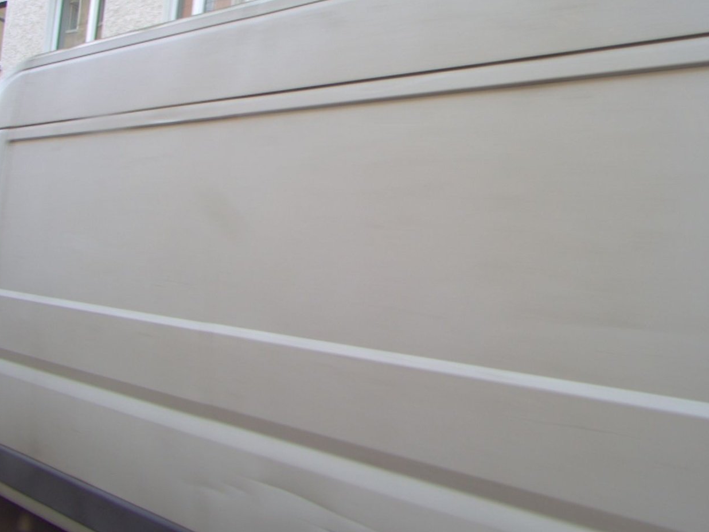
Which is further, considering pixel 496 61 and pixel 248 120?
pixel 248 120

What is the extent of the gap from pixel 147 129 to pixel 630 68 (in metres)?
1.65

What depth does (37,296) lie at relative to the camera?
2.40 meters

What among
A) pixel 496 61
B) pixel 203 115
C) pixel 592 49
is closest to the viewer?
pixel 592 49

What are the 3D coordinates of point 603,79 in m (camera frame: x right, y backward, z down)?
(0.57, -1.32, -0.41)

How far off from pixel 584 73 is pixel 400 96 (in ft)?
1.34

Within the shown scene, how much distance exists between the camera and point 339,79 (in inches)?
61.8

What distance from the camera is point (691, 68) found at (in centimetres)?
102

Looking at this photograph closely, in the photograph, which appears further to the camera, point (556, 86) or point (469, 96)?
point (469, 96)

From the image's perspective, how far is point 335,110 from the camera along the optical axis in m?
1.54

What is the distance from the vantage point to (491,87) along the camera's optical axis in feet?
3.97

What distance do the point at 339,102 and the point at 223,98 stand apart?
58cm

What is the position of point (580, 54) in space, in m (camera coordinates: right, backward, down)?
(0.44, -1.12, -0.40)

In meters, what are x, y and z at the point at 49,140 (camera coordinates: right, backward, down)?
(-1.33, -2.47, -0.53)

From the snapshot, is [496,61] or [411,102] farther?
[411,102]

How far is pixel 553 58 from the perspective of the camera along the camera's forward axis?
113 cm

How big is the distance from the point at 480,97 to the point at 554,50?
0.19 metres

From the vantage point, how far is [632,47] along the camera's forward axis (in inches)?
42.4

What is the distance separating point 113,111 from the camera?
2242mm

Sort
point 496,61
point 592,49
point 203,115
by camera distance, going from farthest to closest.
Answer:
point 203,115
point 496,61
point 592,49

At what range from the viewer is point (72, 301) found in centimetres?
228

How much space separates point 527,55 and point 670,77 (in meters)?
0.27

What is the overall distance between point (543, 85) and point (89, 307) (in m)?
1.83
